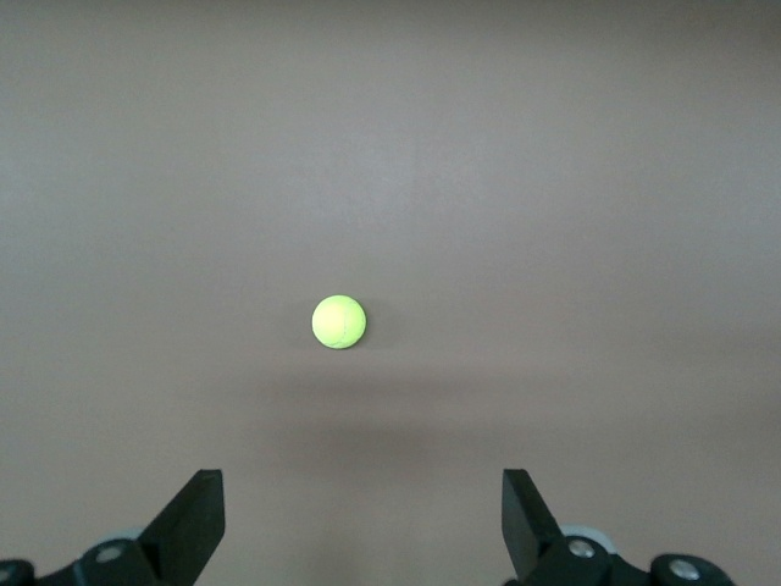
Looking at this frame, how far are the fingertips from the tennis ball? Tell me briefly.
My estimate: 410 millimeters.
